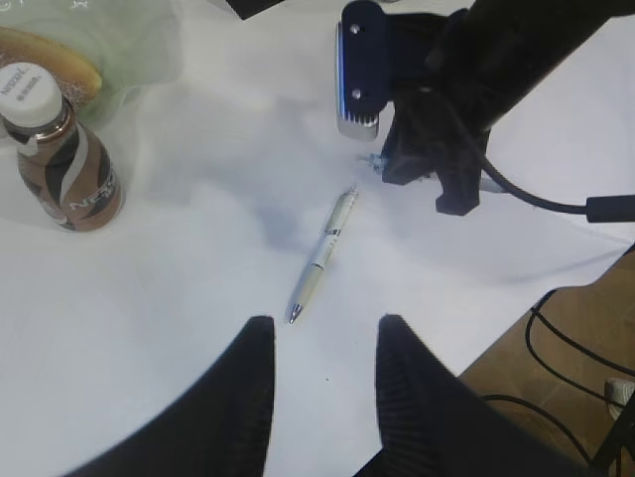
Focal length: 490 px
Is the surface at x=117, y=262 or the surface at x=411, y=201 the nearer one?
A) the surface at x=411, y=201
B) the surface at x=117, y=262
B) the surface at x=117, y=262
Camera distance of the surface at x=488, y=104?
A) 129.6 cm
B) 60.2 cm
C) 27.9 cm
C) 27.9 cm
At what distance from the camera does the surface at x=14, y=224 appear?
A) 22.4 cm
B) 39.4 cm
B) 39.4 cm
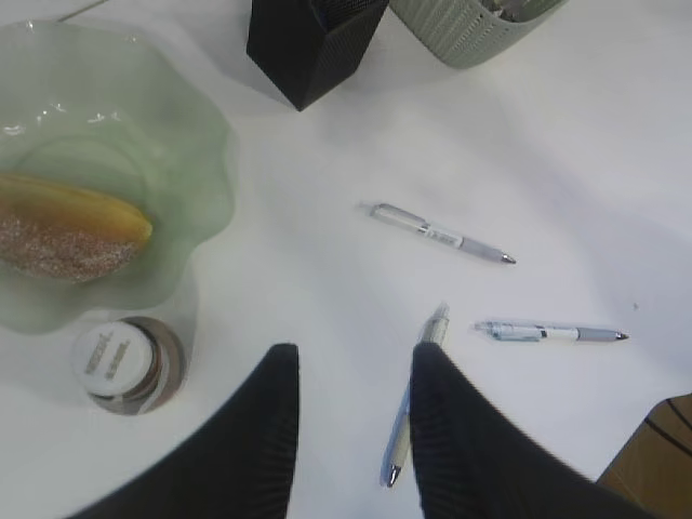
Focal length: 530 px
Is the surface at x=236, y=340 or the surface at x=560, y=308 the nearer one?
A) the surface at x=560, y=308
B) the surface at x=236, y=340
B) the surface at x=236, y=340
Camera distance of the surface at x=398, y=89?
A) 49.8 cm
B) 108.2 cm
A) 49.8 cm
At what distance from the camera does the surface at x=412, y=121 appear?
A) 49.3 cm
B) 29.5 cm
A) 49.3 cm
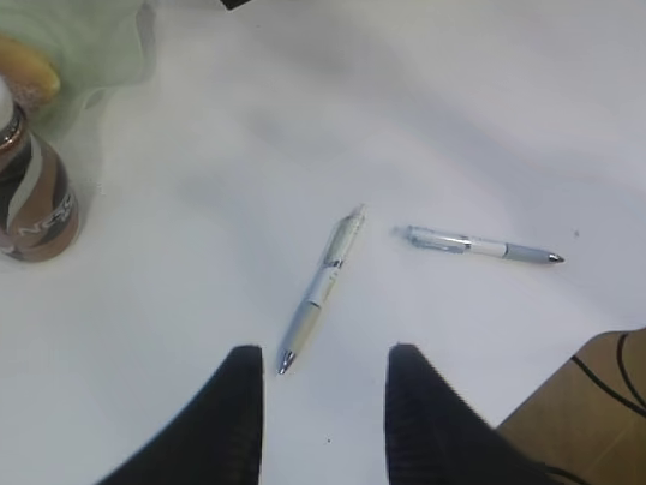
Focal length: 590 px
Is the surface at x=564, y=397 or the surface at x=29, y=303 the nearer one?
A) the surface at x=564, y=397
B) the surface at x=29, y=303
B) the surface at x=29, y=303
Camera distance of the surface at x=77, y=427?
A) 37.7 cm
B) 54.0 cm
A) 37.7 cm
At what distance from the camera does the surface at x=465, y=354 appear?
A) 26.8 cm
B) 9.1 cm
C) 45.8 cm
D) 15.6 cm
C) 45.8 cm
